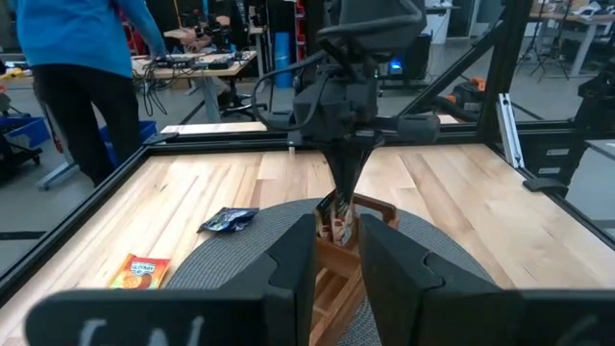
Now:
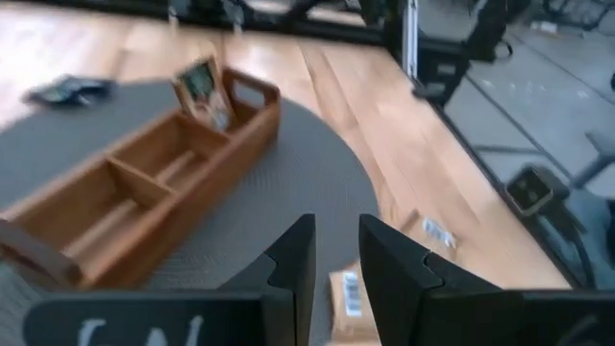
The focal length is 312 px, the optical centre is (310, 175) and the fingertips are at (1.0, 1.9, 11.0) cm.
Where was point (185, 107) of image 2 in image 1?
[319, 231]
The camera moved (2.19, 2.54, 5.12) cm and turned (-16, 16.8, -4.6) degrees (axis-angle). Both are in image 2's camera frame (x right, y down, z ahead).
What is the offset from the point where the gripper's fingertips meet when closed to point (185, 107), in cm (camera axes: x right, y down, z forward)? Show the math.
Same point in image 1: (319, 231)
Lens distortion: small
Without the rotation = (319, 231) rotated by (16, -16.8, 4.6) degrees = (224, 140)
Shift in x = 224 − 185 = 39 px
Pixels from centre = 224 − 310 = -86 px
Depth = (focal length × move right − pixels from centre × move ahead) ÷ shift = (312 × 2.19 − (-86) × 5.12) ÷ 39 = (683.28 − (-440.32)) ÷ 39 = 1123.6 ÷ 39 = 28.8 cm
Right of the camera = (x − centre x) × depth ÷ focal length = (185 − 310) × 28.8 ÷ 312 = -11.5 cm
Down from the camera = (y − centre y) × depth ÷ focal length = (107 − 175) × 28.8 ÷ 312 = -6.3 cm
From the fingertips = (right, down, depth) − fingertips = (-11.5, -6.3, 28.8) − (1.0, 1.9, 11.0) = (-12.5, -8.2, 17.8) cm
Would the fingertips close on that exact spot? no
